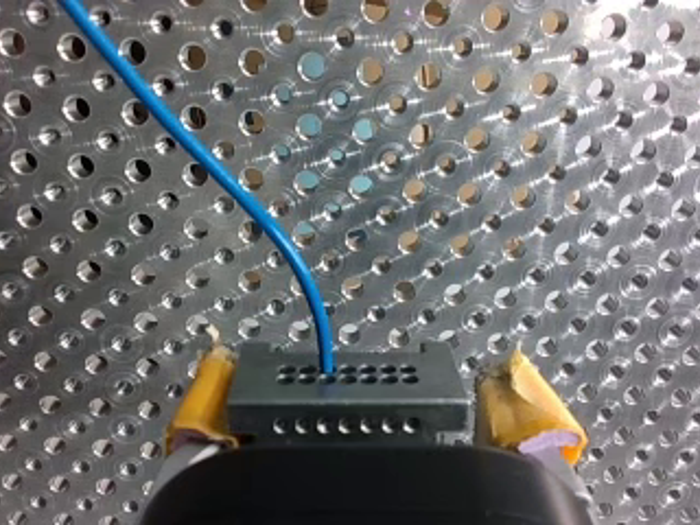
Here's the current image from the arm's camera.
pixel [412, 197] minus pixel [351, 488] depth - 19.2 centimeters
